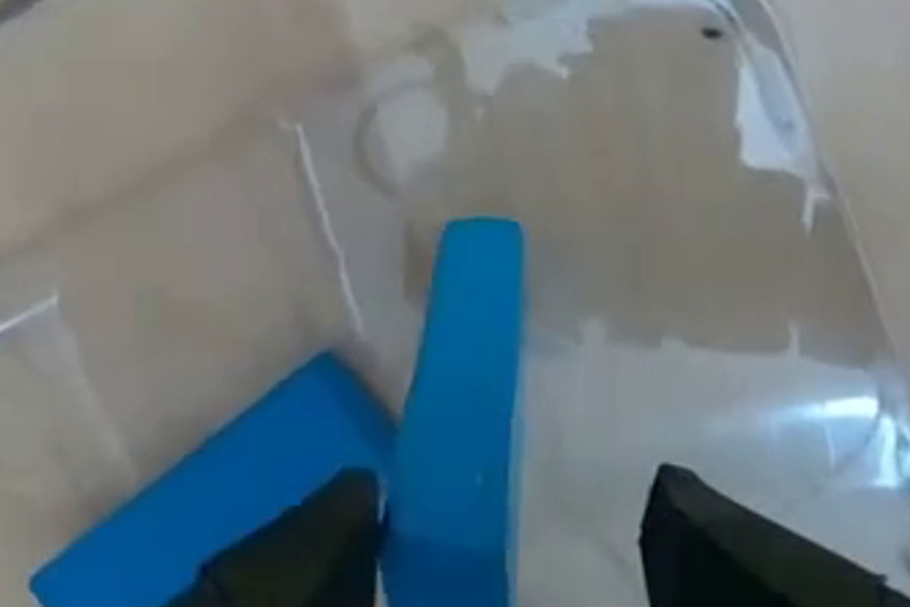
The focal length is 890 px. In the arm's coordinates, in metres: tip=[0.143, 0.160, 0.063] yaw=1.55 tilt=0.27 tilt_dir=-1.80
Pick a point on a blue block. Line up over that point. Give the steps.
Blue block: pixel (312, 433)
Spot straight below the gripper: (591, 338)
Gap right in the picture ≈ -0.052 m
Gap up in the picture ≈ -0.019 m
Picture right, in the arm's axes = (cos(yaw), sin(yaw)) = (cos(1.55), sin(1.55)) = (0.021, 1.000)
Picture up, in the arm's axes = (-sin(yaw), cos(yaw)) = (-1.000, 0.021)
Move = gap right * picture right + gap up * picture up = -0.052 * (0.021, 1.000) + (-0.019) * (-1.000, 0.021) = (0.018, -0.052) m
New position = tip + move = (0.143, 0.160) + (0.018, -0.052) = (0.161, 0.108) m
Length of the move = sqrt(0.018^2 + (-0.052)^2) = 0.055 m
Lined up before the move (within 0.02 m)? 0.055 >= 0.02, so no
